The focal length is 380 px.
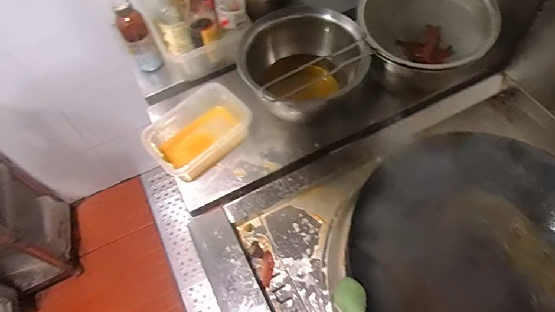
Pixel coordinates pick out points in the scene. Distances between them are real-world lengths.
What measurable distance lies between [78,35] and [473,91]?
115.6cm

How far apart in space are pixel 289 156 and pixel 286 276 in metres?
0.256

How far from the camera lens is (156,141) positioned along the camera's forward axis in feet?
2.747

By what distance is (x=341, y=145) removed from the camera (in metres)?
0.854

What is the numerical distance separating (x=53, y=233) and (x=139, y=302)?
413 mm

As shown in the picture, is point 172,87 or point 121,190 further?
point 121,190

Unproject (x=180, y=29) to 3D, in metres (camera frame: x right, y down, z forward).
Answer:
(-0.219, -0.287, 0.869)

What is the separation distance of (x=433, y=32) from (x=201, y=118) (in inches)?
21.74

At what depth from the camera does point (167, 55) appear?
35.62 inches

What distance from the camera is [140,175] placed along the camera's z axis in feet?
5.706

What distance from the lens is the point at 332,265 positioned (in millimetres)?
748

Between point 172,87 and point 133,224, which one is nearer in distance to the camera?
point 172,87

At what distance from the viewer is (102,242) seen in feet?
5.326

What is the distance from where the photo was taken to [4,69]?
1153mm

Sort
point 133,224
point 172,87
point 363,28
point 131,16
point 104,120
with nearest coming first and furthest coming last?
point 363,28
point 131,16
point 172,87
point 104,120
point 133,224

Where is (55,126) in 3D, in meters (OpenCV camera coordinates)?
(-0.804, -0.108, 1.388)

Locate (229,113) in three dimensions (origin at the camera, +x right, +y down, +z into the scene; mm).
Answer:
(-111, -98, 881)

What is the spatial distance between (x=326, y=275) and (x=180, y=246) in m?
0.999

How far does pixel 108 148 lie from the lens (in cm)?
154.4

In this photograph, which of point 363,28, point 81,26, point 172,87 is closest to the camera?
point 363,28

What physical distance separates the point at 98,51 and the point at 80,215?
76.1cm

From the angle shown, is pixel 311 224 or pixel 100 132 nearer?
pixel 311 224

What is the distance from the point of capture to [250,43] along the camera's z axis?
82.9cm
